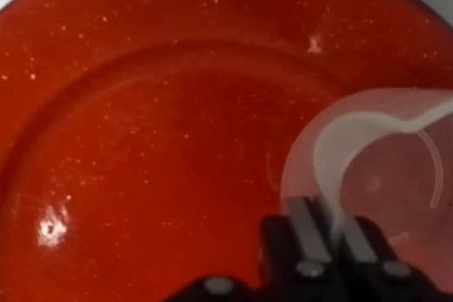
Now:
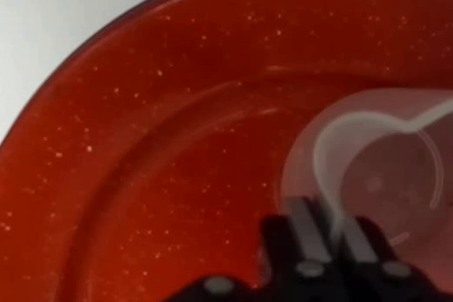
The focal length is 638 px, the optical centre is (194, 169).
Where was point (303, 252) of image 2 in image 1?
on the gripper
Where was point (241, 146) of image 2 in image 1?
[171, 97]
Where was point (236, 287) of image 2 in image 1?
on the gripper
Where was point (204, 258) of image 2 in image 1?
[124, 192]
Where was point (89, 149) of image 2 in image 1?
[32, 76]
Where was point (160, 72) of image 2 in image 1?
[105, 18]
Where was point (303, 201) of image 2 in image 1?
on the gripper
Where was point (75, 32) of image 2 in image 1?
out of view
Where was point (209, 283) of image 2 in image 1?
on the gripper
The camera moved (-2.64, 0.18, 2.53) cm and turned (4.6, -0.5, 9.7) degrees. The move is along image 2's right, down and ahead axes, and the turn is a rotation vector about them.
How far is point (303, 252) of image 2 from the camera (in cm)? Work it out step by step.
Same point in image 1: it moves with the camera, so can't triangulate
Depth: about 14.1 cm
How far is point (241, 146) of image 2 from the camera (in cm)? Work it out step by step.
Same point in image 1: (171, 97)
Lens distortion: small
With the camera's turn undone = (171, 97) rotated by (-4.6, 0.5, -9.7) degrees = (169, 153)
Shift in x = 169 - 241 = -72 px
Pixels from centre = 169 - 194 = -25 px
Depth = (focal length * move right - pixels from centre * move ahead) / shift = (638 * (-2.64) - (-25) * 2.53) / (-72) = (-1684.32 - (-63.25)) / (-72) = -1621.07 / (-72) = 22.5 cm
